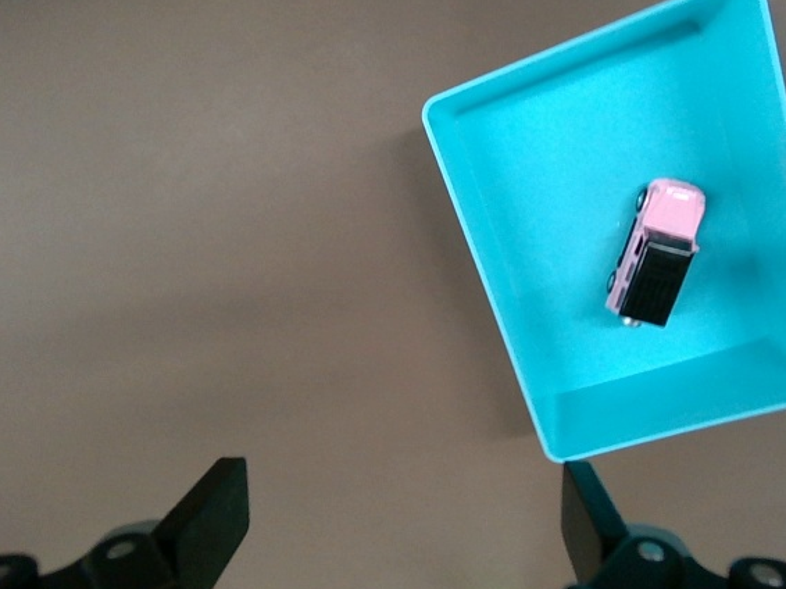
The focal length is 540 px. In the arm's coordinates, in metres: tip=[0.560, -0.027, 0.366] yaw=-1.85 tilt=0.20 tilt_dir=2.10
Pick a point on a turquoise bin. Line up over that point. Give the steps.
Turquoise bin: at (478, 228)
Spot straight below the gripper: (476, 263)
Error right in the picture ≈ -0.002 m
Error up in the picture ≈ 0.020 m
Picture right, in the arm's axes = (cos(yaw), sin(yaw)) = (cos(-1.85), sin(-1.85)) = (-0.276, -0.961)
Picture up, in the arm's axes = (-sin(yaw), cos(yaw)) = (0.961, -0.276)
Move = error right × picture right + error up × picture up = -0.002 × (-0.276, -0.961) + 0.020 × (0.961, -0.276) = (0.020, -0.004) m
Goal = tip + move = (0.560, -0.027) + (0.020, -0.004) = (0.580, -0.031) m
Distance to move = √(0.020² + (-0.004)²) = 0.02040 m
Lined up already (within 0.02 m)? 0.02040 ≥ 0.02, so no
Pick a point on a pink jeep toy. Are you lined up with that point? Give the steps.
Pink jeep toy: at (654, 250)
Spot straight below the gripper: (476, 263)
Error right in the picture ≈ 0.146 m
Error up in the picture ≈ 0.003 m
Picture right, in the arm's axes = (cos(yaw), sin(yaw)) = (cos(-1.85), sin(-1.85)) = (-0.276, -0.961)
Picture up, in the arm's axes = (-sin(yaw), cos(yaw)) = (0.961, -0.276)
Move = error right × picture right + error up × picture up = 0.146 × (-0.276, -0.961) + 0.003 × (0.961, -0.276) = (-0.037, -0.141) m
Goal = tip + move = (0.560, -0.027) + (-0.037, -0.141) = (0.523, -0.168) m
Distance to move = √((-0.037)² + (-0.141)²) = 0.146 m
Lined up (within 0.02 m)? 0.146 ≥ 0.02, so no
